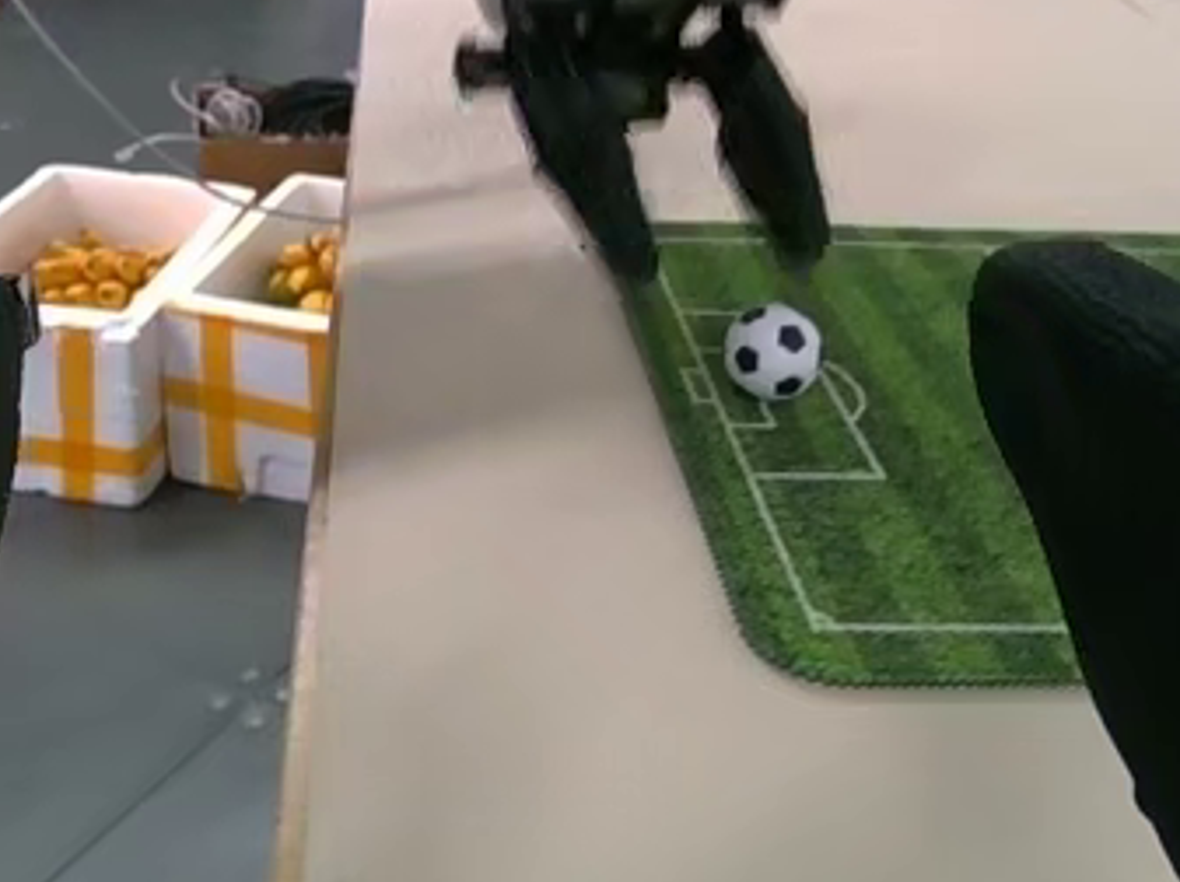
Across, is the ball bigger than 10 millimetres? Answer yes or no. yes
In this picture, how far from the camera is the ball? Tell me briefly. About 308 millimetres.
